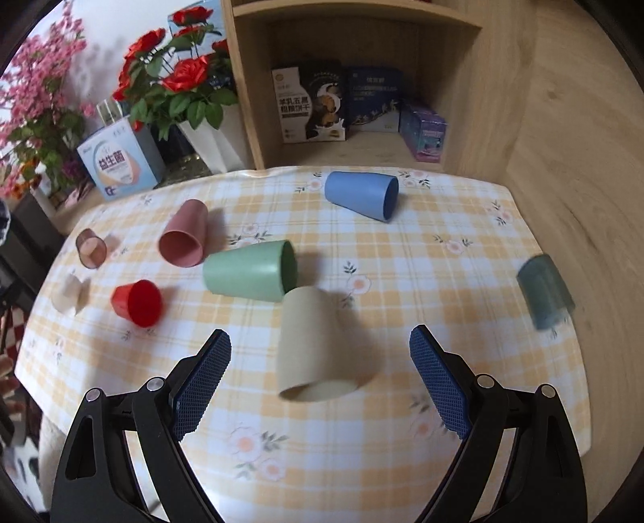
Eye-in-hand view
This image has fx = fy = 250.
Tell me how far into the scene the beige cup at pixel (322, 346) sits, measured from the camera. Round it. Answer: Approx. 20 cm.
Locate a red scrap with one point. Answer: Can't see any red scrap.
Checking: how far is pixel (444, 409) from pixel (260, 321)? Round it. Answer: Approx. 25 cm.
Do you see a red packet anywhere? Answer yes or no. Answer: No.
